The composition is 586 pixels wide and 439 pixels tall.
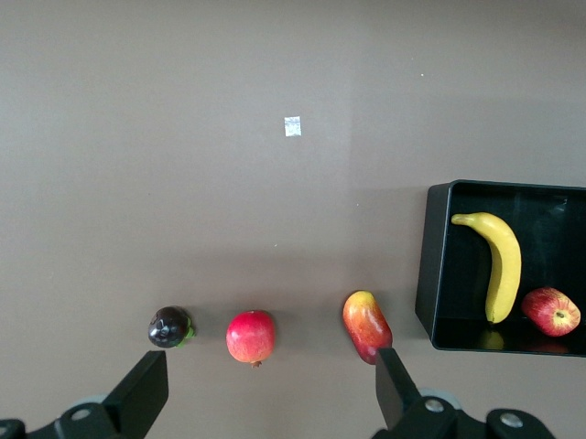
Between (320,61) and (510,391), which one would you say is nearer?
(320,61)

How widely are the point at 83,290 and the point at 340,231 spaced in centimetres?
43.0

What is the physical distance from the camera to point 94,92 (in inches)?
21.20

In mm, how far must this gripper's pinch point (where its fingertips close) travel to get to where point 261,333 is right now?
382

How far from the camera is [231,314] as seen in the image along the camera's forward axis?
586 millimetres

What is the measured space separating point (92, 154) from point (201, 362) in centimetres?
38.1

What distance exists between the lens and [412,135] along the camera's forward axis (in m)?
0.555

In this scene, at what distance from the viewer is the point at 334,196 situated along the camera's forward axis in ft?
1.854

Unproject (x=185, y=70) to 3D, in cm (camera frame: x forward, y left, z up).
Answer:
(53.6, 16.8, 23.2)

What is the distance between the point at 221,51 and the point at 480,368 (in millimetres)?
672

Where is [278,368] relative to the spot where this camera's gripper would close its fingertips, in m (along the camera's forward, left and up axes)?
(0.436, 0.019, -0.183)

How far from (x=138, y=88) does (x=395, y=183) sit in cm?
42.4

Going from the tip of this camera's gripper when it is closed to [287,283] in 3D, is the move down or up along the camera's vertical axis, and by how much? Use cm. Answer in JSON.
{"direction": "down", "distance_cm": 3.7}

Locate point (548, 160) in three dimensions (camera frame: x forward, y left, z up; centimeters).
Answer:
(56.3, -40.4, 10.1)

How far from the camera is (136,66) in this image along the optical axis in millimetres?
534

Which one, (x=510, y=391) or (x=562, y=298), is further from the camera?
(x=510, y=391)

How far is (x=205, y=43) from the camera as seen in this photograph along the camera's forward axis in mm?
532

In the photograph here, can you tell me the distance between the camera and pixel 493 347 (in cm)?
49.0

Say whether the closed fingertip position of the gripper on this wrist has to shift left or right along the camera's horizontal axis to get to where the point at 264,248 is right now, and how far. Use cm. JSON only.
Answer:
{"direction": "left", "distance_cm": 4.1}

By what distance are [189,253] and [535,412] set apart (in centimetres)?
65.9

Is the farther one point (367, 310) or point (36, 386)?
point (36, 386)

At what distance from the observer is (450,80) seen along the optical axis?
0.545 metres

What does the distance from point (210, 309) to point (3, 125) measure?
0.428m

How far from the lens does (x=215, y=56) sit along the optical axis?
53.4 cm

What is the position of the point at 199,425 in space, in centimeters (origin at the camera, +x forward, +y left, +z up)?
(61.2, 16.8, -35.2)
